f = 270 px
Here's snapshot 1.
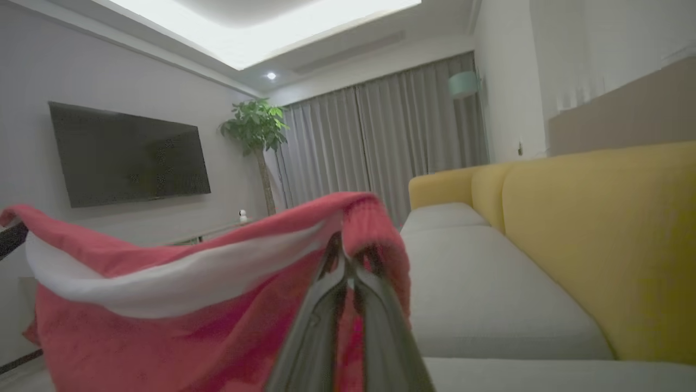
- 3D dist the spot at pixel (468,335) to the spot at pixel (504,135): 2.40 meters
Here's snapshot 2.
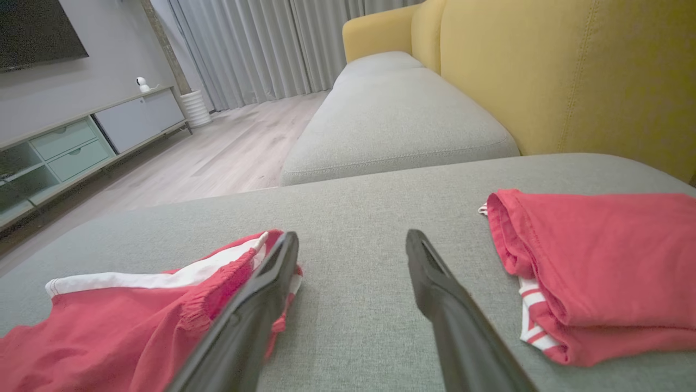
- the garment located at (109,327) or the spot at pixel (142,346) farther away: the garment located at (109,327)
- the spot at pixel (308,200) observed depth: 0.39 meters
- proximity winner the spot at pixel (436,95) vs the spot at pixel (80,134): the spot at pixel (436,95)
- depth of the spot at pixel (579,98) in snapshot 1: 1.39 meters
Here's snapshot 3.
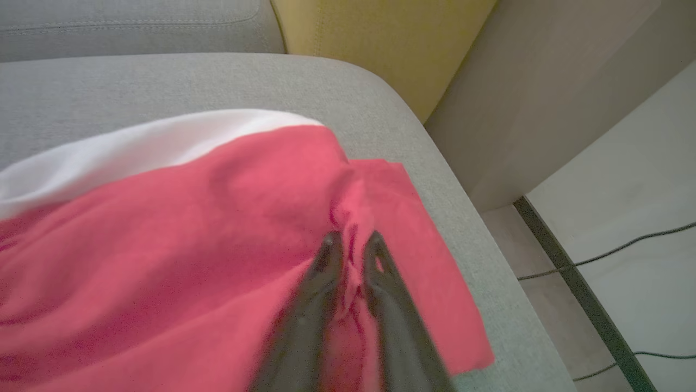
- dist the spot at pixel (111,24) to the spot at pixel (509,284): 0.51 meters
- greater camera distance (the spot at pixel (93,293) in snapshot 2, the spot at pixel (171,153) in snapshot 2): the spot at pixel (171,153) in snapshot 2
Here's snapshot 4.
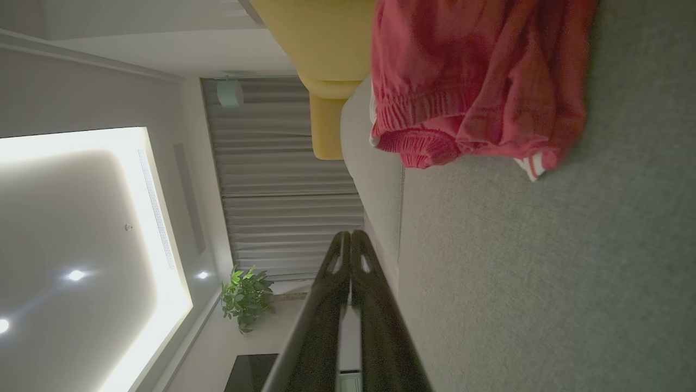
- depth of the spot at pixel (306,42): 0.69 meters
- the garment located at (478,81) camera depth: 0.14 meters
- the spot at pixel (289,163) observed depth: 3.68 meters
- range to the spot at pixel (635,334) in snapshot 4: 0.10 meters
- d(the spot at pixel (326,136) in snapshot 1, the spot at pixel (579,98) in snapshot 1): 2.99 meters
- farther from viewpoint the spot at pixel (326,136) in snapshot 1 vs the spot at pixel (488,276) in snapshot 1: the spot at pixel (326,136) in snapshot 1
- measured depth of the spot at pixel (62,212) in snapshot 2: 1.69 meters
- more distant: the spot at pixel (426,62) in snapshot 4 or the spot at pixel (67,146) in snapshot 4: the spot at pixel (67,146) in snapshot 4
